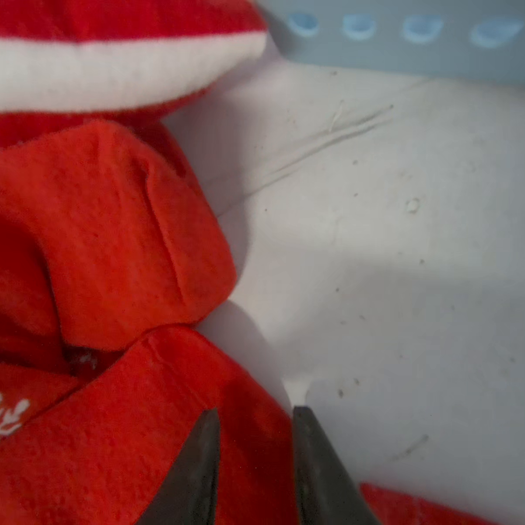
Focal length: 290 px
Across and up/down, how far is the Santa sock located at x=37, y=66 from where the TCP is pointing?
6 cm to the left, 9 cm up

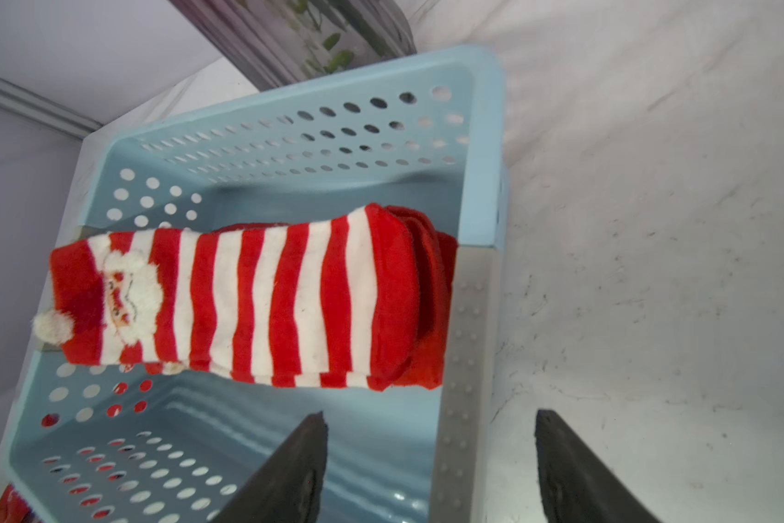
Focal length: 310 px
Across and up/down, how far is the basket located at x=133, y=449 from where the TCP is pointing?
20 cm to the left, 12 cm down

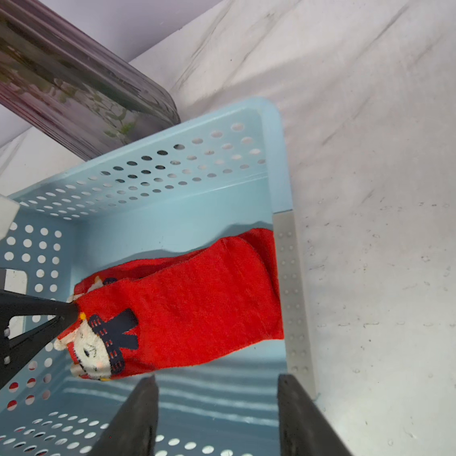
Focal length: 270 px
Across and up/down, how far is the basket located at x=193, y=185 from where the TCP is pointing?
2 cm to the left, 2 cm up

